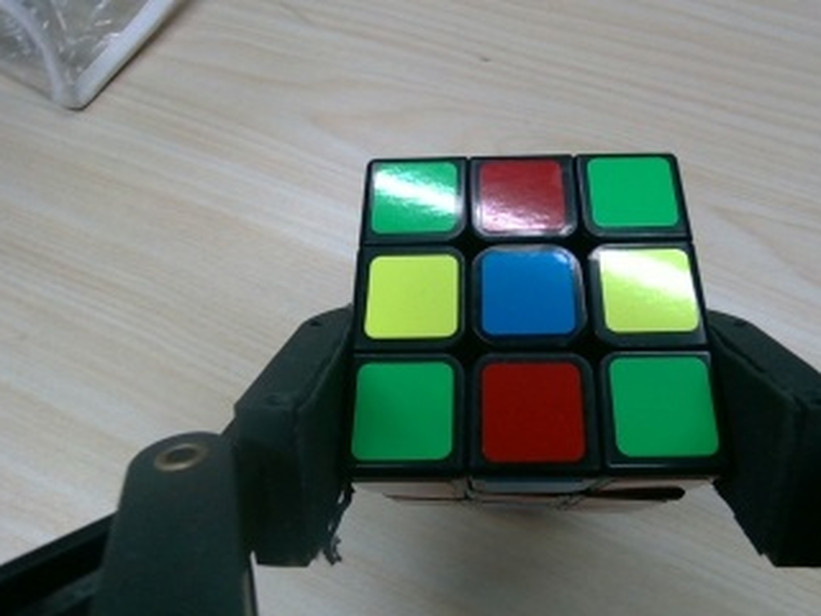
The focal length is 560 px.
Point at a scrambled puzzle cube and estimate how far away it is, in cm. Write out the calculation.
Pixel: (532, 401)
Endpoints: (355, 331), (704, 331)
Size in pixels = 704 − 355 = 349 px
True size ≈ 5.3 cm
Distance = focal length × true size ÷ size in pixels = 560 × 5.3 ÷ 349 = 8.5 cm
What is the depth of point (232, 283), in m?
0.188
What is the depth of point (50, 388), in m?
0.172
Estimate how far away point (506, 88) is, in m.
0.228
